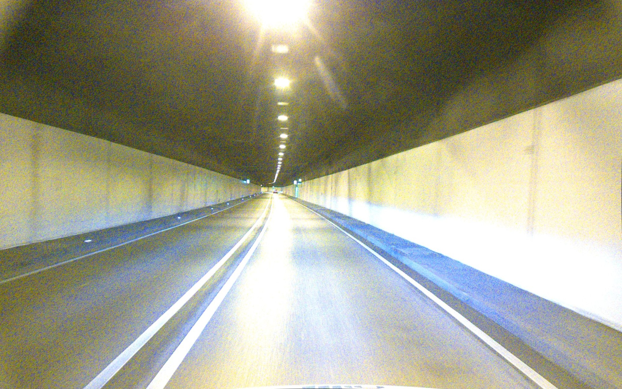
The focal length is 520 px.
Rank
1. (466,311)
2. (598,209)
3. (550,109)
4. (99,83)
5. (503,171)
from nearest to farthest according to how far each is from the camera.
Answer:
(598,209), (466,311), (550,109), (503,171), (99,83)

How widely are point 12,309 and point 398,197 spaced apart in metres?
12.9

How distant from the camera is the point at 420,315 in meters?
6.56

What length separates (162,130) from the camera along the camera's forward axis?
24.2m

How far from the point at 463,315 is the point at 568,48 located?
3639mm

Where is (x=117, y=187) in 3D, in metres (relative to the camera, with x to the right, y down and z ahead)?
(-6.82, -0.13, 17.93)

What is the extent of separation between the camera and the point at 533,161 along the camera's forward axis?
309 inches

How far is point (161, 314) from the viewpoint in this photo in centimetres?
638

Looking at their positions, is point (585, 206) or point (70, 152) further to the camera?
point (70, 152)

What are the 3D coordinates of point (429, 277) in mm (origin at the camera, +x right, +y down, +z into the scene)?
(2057, 1479, 9473)

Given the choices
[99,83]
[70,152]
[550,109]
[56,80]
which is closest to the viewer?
[550,109]

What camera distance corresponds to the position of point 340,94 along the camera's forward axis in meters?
19.4

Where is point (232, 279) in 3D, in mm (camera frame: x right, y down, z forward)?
(-1431, 1444, 8990)

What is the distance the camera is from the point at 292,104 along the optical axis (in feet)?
71.7

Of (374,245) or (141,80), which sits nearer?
(374,245)

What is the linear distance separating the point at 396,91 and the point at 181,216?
513 inches

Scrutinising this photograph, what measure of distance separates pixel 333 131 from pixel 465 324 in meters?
26.0

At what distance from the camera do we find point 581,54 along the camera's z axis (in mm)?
6627

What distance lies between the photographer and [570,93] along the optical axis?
6.84 metres

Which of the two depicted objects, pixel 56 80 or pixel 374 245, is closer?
pixel 56 80

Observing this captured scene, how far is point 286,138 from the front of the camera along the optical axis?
118 ft

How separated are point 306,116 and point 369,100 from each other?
511 cm

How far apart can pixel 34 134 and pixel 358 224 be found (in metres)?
13.2
